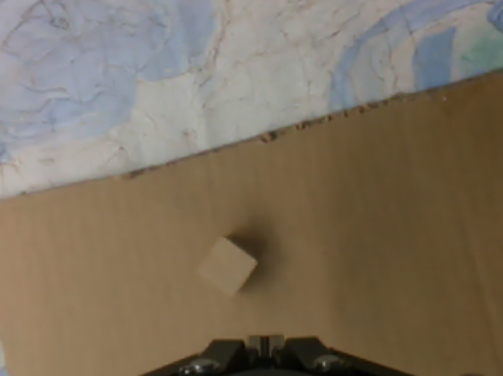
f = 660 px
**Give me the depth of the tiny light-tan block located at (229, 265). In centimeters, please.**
29.4 centimeters

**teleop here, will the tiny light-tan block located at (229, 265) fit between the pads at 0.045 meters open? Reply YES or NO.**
YES

